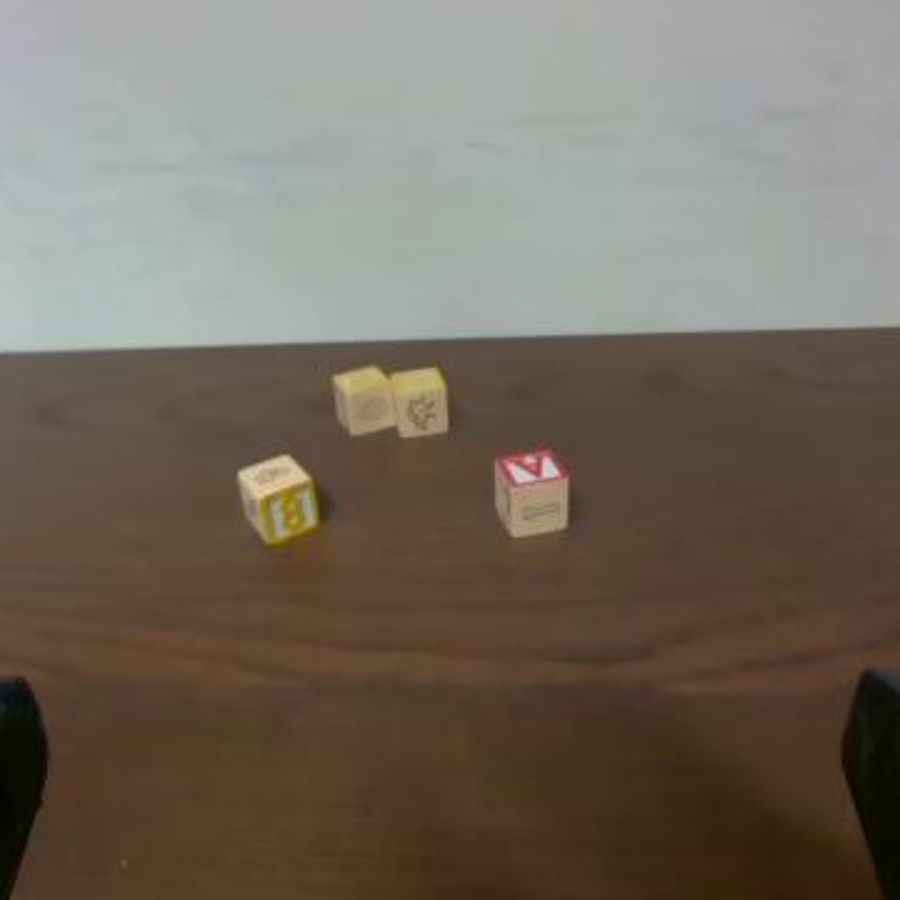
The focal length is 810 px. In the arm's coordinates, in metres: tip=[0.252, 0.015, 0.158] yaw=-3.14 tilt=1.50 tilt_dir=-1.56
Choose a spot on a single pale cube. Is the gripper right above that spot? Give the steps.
Single pale cube: pixel (281, 501)
Going straight down, the gripper lands: below the image
Offset right in the image: about -0.087 m
Offset up in the image: about 0.270 m
Image right, in the arm's axes = (cos(yaw), sin(yaw)) = (cos(-3.14), sin(-3.14)) = (-1.000, -0.002)
Image up, in the arm's axes = (-sin(yaw), cos(yaw)) = (0.002, -1.000)
Move = offset right * image right + offset up * image up = -0.087 * (-1.000, -0.002) + 0.270 * (0.002, -1.000) = (0.088, -0.270) m
New position = tip + move = (0.252, 0.015) + (0.088, -0.270) = (0.340, -0.255) m
Length of the move = sqrt(0.088^2 + (-0.270)^2) = 0.284 m
Lined up (within 0.02 m)? 0.284 >= 0.02, so no
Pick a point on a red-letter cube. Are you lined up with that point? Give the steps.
Red-letter cube: pixel (528, 491)
Going straight down, the gripper lands: below the image
Offset right in the image: about 0.033 m
Offset up in the image: about 0.263 m
Image right, in the arm's axes = (cos(yaw), sin(yaw)) = (cos(-3.14), sin(-3.14)) = (-1.000, -0.002)
Image up, in the arm's axes = (-sin(yaw), cos(yaw)) = (0.002, -1.000)
Move = offset right * image right + offset up * image up = 0.033 * (-1.000, -0.002) + 0.263 * (0.002, -1.000) = (-0.032, -0.263) m
New position = tip + move = (0.252, 0.015) + (-0.032, -0.263) = (0.220, -0.248) m
Length of the move = sqrt((-0.032)^2 + (-0.263)^2) = 0.265 m
Lined up (within 0.02 m)? 0.265 >= 0.02, so no
